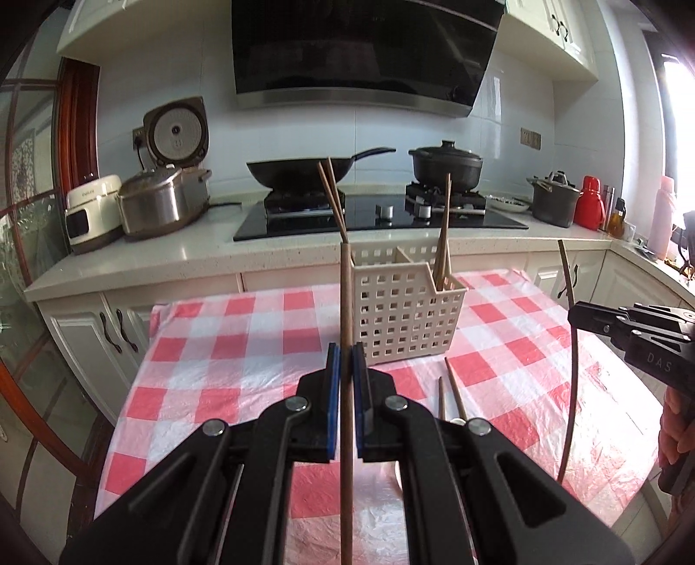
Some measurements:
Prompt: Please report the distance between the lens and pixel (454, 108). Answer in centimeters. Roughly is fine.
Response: It's roughly 85 cm from the lens.

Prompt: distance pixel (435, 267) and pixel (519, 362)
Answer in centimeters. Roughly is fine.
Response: Just about 20 cm.

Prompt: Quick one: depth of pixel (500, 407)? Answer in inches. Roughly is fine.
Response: Its depth is about 11 in.

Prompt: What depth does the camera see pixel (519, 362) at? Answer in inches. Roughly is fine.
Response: 13 in.

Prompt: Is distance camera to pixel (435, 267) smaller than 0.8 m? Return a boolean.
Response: true

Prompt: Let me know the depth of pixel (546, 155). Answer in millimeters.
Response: The camera is 1100 mm from pixel (546, 155).

